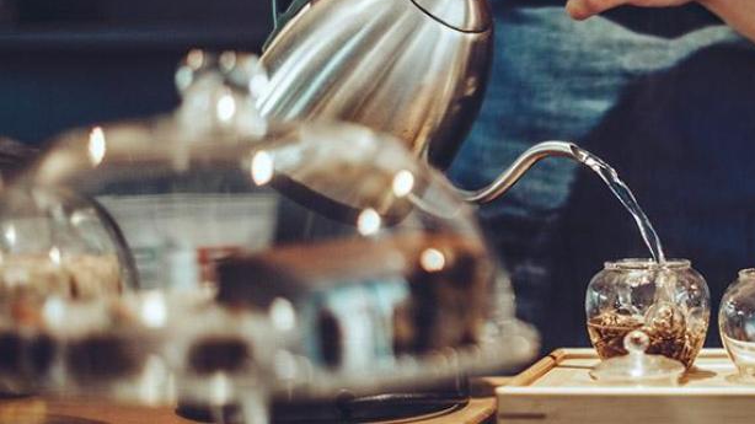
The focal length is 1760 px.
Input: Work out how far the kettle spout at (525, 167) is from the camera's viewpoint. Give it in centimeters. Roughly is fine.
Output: About 118 centimeters.
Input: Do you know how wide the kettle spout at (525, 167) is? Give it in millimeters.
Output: About 12 millimeters.
